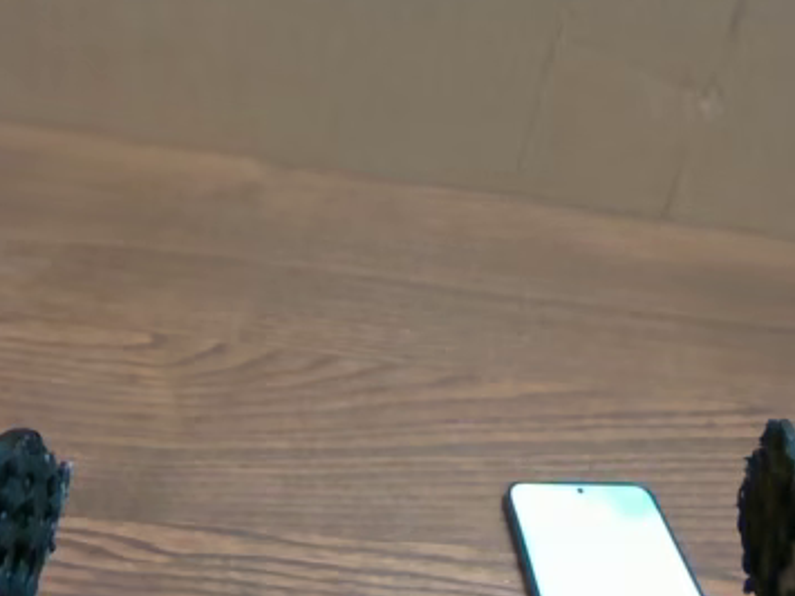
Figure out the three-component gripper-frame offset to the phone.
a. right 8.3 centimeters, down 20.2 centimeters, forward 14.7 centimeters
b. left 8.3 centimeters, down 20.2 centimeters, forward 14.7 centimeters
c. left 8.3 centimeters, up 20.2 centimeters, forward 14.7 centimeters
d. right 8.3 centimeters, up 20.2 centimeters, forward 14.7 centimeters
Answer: a. right 8.3 centimeters, down 20.2 centimeters, forward 14.7 centimeters
